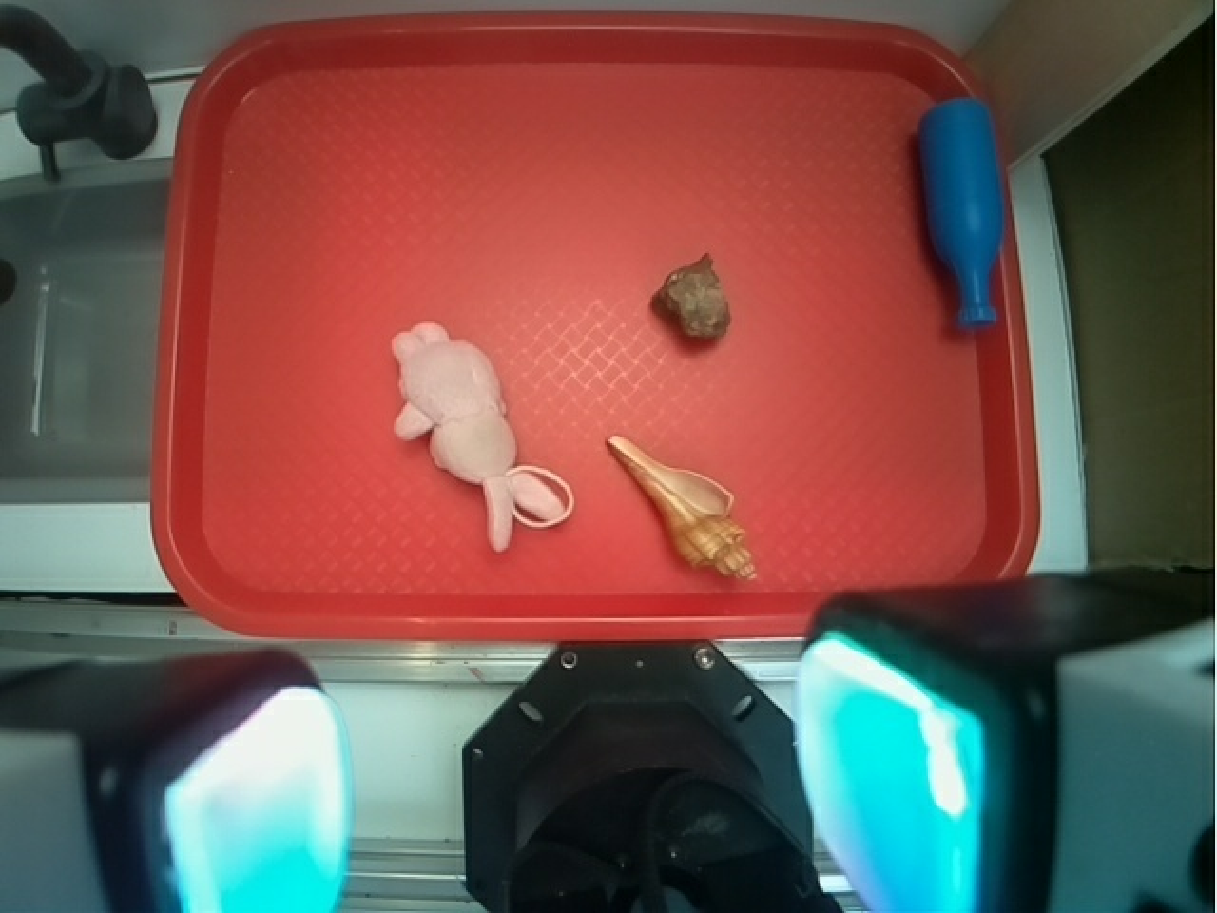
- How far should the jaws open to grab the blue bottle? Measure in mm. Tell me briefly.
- Approximately 34 millimetres.
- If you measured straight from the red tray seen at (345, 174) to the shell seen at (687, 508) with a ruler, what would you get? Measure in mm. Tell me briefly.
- 229 millimetres or so.
